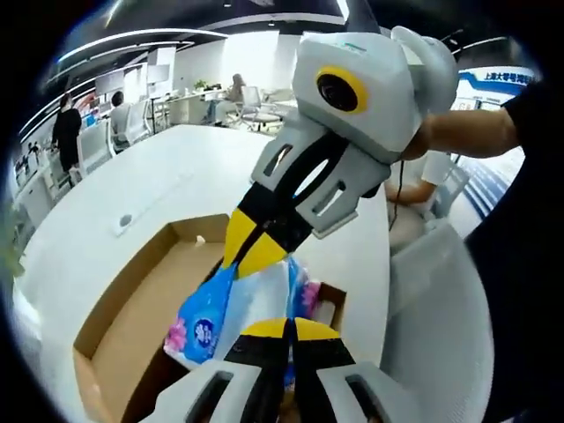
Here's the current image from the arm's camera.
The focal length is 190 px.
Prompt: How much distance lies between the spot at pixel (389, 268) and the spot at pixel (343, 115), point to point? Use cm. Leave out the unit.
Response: 36

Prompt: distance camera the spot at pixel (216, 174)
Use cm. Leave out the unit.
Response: 50

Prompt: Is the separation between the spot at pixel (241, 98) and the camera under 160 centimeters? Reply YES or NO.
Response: NO

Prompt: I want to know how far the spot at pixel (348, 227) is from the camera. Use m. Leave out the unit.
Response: 0.43

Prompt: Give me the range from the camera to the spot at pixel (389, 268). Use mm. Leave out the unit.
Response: 362

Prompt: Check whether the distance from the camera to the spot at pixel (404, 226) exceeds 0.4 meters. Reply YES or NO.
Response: YES

